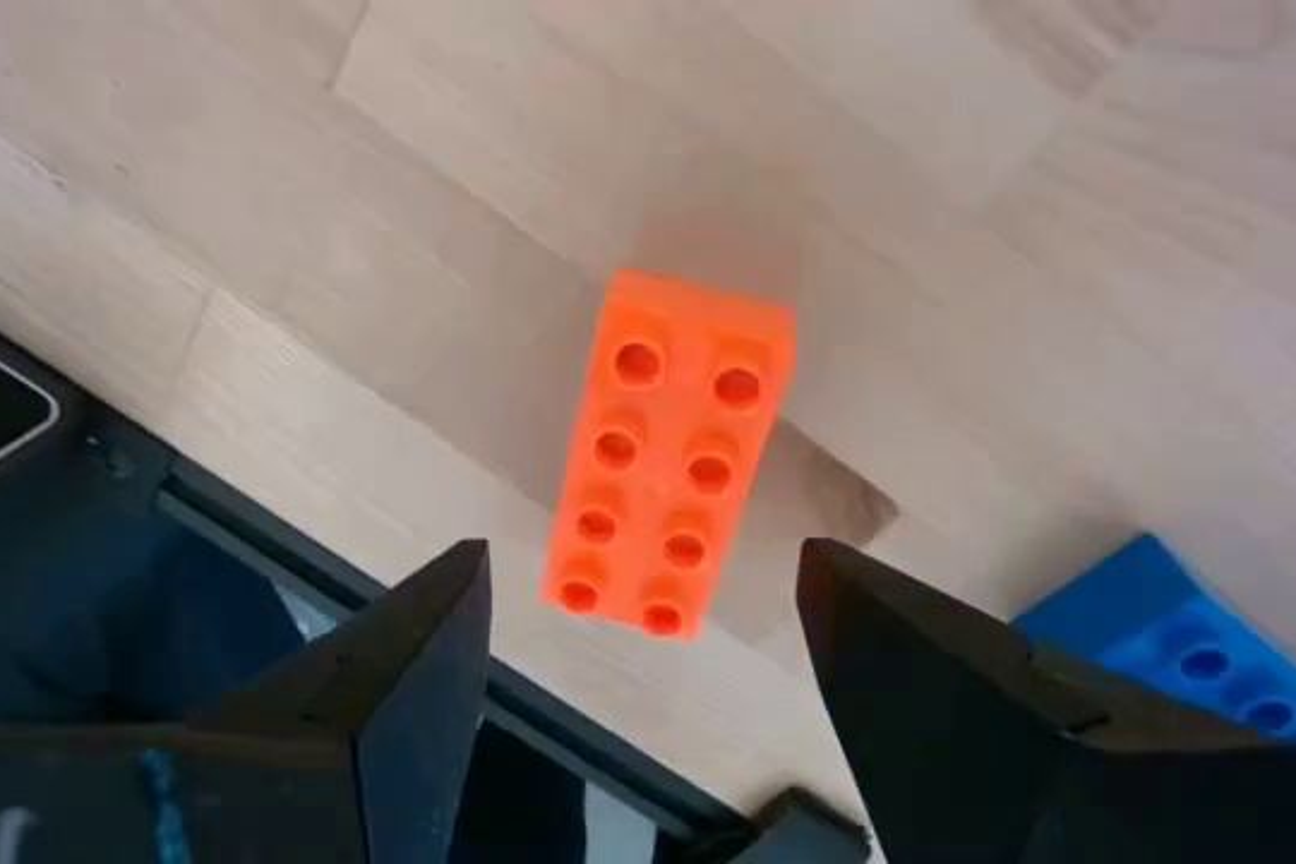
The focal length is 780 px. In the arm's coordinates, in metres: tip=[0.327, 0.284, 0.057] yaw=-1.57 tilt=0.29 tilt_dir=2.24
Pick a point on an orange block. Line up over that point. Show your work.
Orange block: pixel (666, 452)
Where the gripper would land: (673, 446)
Error right in the image ~ -0.002 m
Error up in the image ~ -0.002 m
Image right, in the arm's axes = (cos(yaw), sin(yaw)) = (cos(-1.57), sin(-1.57)) = (0.001, -1.000)
Image up, in the arm's axes = (-sin(yaw), cos(yaw)) = (1.000, 0.001)
Move = error right * image right + error up * image up = -0.002 * (0.001, -1.000) + (-0.002) * (1.000, 0.001) = (-0.002, 0.002) m
Target = tip + move = (0.327, 0.284) + (-0.002, 0.002) = (0.325, 0.286) m
Distance to move = sqrt((-0.002)**2 + 0.002**2) = 0.003 m
Already lined up (within 0.02 m)? 0.003 < 0.02, so yes
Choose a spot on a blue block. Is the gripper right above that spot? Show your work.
Blue block: pixel (1189, 649)
Where the gripper would land: (673, 446)
Error right in the image ~ 0.093 m
Error up in the image ~ -0.031 m
Image right, in the arm's axes = (cos(yaw), sin(yaw)) = (cos(-1.57), sin(-1.57)) = (0.001, -1.000)
Image up, in the arm's axes = (-sin(yaw), cos(yaw)) = (1.000, 0.001)
Move = error right * image right + error up * image up = 0.093 * (0.001, -1.000) + (-0.031) * (1.000, 0.001) = (-0.031, -0.093) m
Target = tip + move = (0.327, 0.284) + (-0.031, -0.093) = (0.296, 0.191) m
Distance to move = sqrt((-0.031)**2 + (-0.093)**2) = 0.098 m
Lined up (within 0.02 m)? 0.098 >= 0.02, so no
